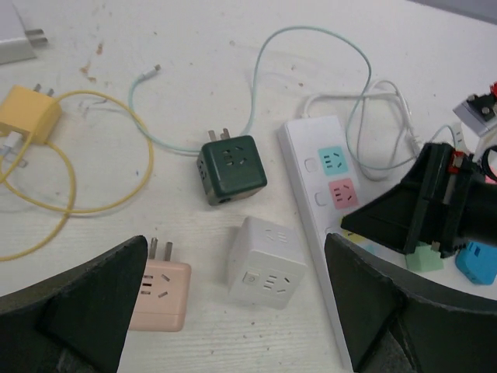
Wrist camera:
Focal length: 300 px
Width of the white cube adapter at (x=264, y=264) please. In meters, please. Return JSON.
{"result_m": 0.076}

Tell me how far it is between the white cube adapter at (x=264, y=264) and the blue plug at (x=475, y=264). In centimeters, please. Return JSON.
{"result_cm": 33.9}

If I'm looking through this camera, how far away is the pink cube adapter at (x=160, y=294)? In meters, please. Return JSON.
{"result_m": 0.250}

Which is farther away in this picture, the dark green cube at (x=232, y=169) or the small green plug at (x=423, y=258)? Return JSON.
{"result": "small green plug"}

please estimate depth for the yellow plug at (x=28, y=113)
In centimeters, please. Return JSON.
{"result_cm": 28.1}

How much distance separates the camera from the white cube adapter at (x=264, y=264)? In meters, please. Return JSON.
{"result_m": 0.267}

